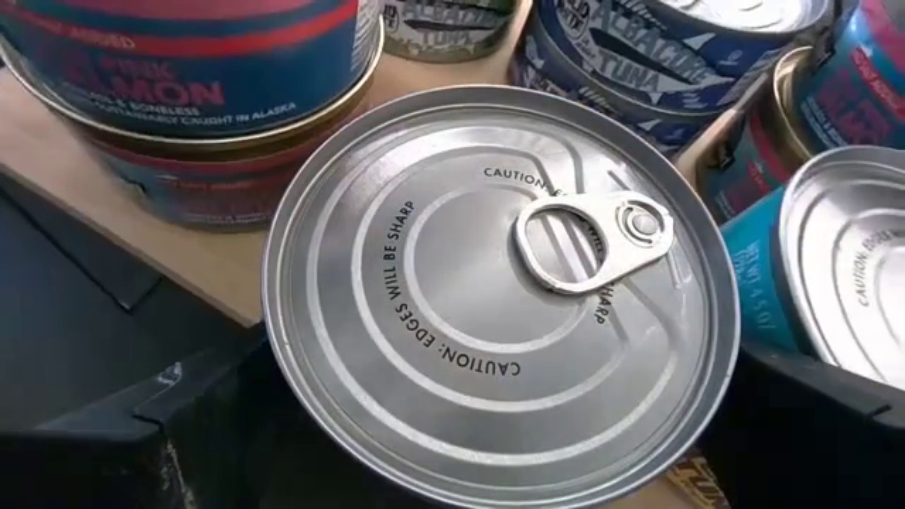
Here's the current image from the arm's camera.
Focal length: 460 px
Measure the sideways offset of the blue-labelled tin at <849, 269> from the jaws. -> right 7.2 centimeters
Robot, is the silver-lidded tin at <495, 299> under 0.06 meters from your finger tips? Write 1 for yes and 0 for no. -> 1
